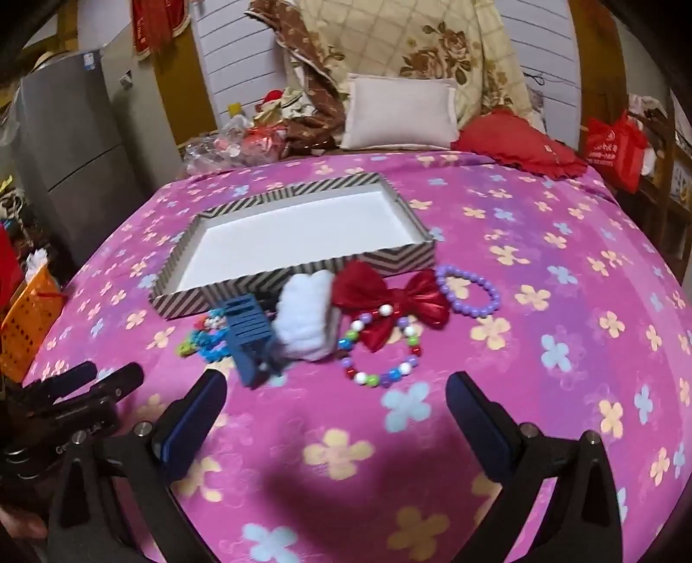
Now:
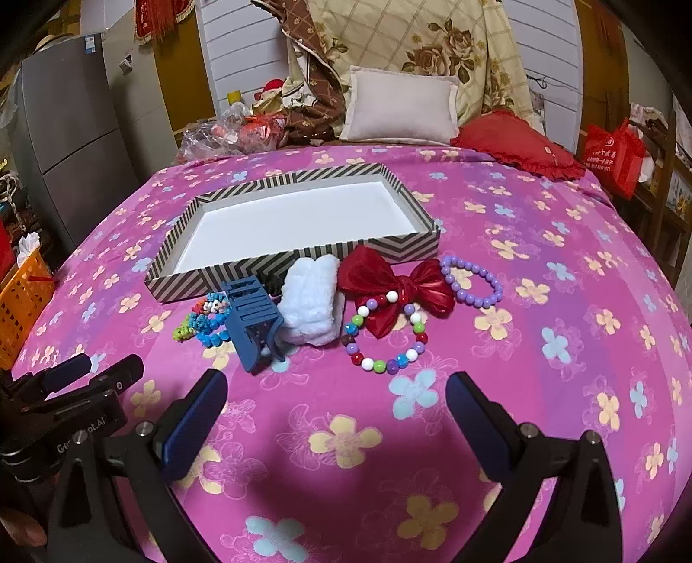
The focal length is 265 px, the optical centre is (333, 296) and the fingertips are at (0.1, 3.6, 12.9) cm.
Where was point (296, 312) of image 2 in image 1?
[291, 328]
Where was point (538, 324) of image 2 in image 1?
[537, 332]
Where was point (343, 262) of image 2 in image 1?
[338, 277]
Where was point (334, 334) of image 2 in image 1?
[328, 350]
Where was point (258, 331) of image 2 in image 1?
[255, 347]
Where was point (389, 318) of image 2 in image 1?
[383, 332]
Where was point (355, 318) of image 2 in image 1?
[349, 333]
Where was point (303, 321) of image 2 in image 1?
[297, 337]
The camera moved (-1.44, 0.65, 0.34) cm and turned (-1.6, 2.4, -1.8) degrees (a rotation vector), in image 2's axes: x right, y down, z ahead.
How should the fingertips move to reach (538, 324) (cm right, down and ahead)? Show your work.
Same point in image 1: (537, 332)
Lens distortion: too large to triangulate
Depth: about 19.4 cm
Right of the camera: about 19.3 cm
Down from the camera: about 2.7 cm
From the fingertips = (right, down, depth) - fingertips = (19.3, 2.7, 19.4) - (0.1, 3.6, 12.9) = (19.2, -0.9, 6.5) cm
Between the fingers? no
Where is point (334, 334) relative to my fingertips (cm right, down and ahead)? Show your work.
Same point in image 1: (328, 350)
Lens distortion: small
Corrected for the turn = (328, 350) rotated by (1.6, -2.4, 1.8) degrees = (315, 342)
Disparity in x = 315 - 334 = -19 px
Pixels from centre = 315 - 333 = -18 px
Depth = (focal length * move right - pixels from centre * move ahead) / disparity = (265 * (-1.44) - (-18) * 0.34) / (-19) = (-381.6 - (-6.12)) / (-19) = -375.48 / (-19) = 19.8 cm
Right of the camera = (x - centre x) * depth / focal length = (334 - 333) * 19.8 / 265 = 0.1 cm
Down from the camera = (y - centre y) * depth / focal length = (334 - 296) * 19.8 / 265 = 2.8 cm
From the fingertips = (right, down, depth) - fingertips = (0.1, 2.8, 19.8) - (0.1, 3.6, 12.9) = (0.0, -0.8, 6.9) cm
Between the fingers? no
